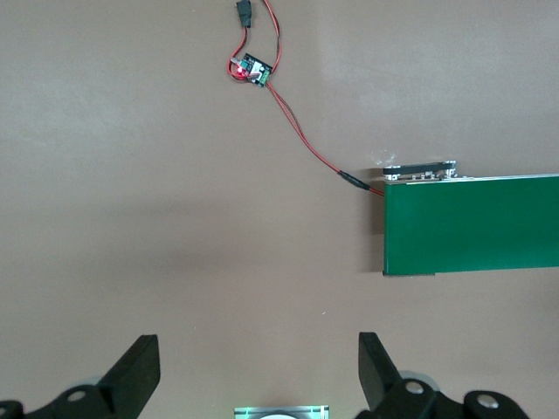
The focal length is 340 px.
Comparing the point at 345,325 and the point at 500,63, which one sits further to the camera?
the point at 345,325

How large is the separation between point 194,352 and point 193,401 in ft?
0.389

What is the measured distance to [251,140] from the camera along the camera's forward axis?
57.3 centimetres

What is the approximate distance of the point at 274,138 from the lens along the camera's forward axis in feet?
1.873

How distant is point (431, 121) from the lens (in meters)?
0.558

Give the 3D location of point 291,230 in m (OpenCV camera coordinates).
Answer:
(0.016, 0.030, 0.606)

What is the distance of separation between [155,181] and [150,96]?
5.58 inches

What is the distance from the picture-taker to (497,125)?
0.557 metres

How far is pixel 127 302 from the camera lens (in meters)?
0.645

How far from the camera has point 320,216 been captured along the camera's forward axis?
1.966 feet

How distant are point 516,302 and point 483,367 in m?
0.148

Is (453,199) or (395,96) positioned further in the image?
(395,96)

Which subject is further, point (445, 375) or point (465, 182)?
point (445, 375)

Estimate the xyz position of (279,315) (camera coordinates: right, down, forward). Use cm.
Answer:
(-0.6, 19.5, 64.4)

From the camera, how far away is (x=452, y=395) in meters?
0.676

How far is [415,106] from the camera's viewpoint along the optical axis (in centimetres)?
55.3

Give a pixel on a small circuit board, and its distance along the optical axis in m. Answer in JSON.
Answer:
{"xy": [251, 70], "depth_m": 0.538}

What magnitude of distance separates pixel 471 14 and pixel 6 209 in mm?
852
